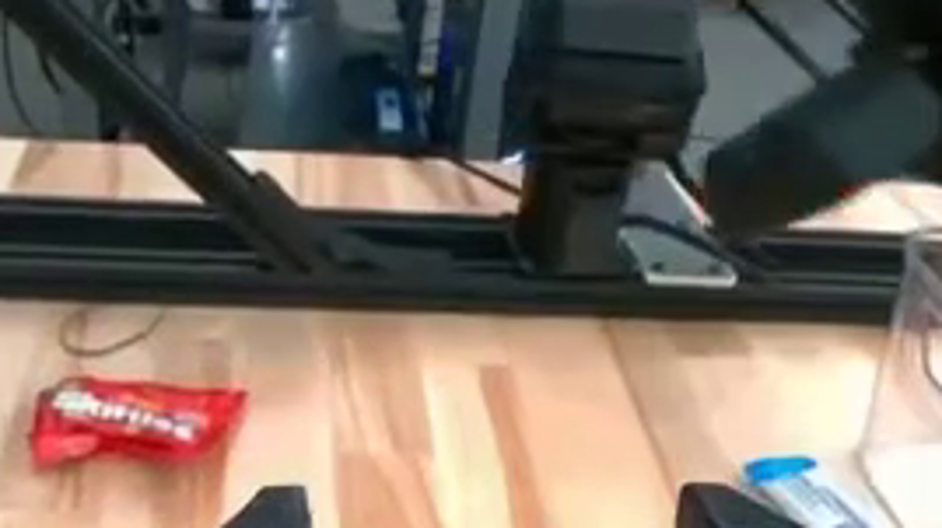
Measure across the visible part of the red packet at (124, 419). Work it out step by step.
Physical span: about 8.3 cm
Edges: (32, 424), (238, 413)
Apparent span = sqrt((238 - 32)^2 + (424 - 413)^2) = 206 px
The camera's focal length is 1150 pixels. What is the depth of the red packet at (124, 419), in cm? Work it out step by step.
Depth = focal length * physical span / apparent span = 1150 * 8.3 / 206 = 46.3 cm
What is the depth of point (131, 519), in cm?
43.2
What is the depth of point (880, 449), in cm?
50.5
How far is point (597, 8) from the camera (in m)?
0.510
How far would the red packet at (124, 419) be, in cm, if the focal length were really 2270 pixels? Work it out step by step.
Depth = focal length * physical span / apparent span = 2270 * 8.3 / 206 = 91.5 cm
